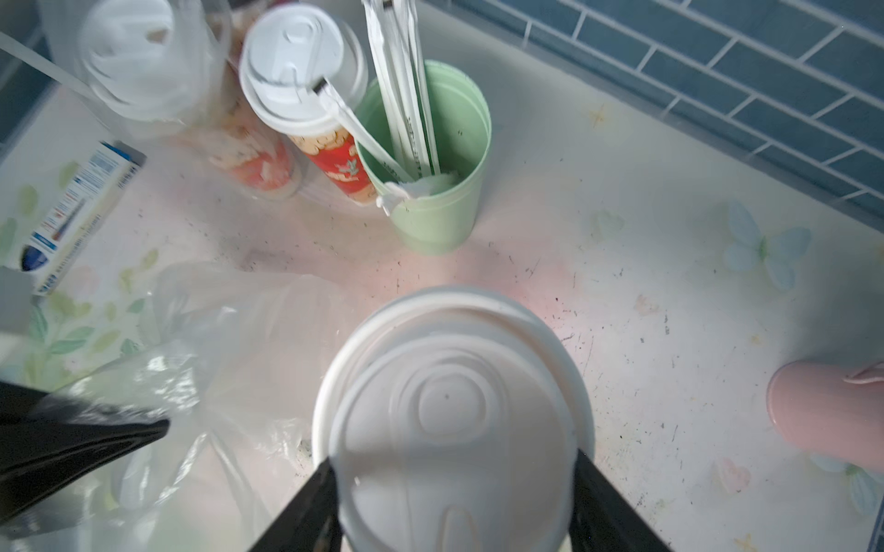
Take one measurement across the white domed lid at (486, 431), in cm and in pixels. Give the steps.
Actual size ~ 6.5 cm
Endpoints: (331, 434), (574, 430)
Size in pixels = sqrt((574 - 331)**2 + (434 - 430)**2) = 243 px
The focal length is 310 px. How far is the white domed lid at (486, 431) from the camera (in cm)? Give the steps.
Depth = focal length * actual size / size in pixels = 310 * 6.5 / 243 = 8.3 cm
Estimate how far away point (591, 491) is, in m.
0.075
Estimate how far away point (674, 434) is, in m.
0.357
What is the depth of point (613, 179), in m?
0.402
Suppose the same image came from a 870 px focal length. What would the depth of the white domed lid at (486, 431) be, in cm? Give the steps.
Depth = focal length * actual size / size in pixels = 870 * 6.5 / 243 = 23.3 cm
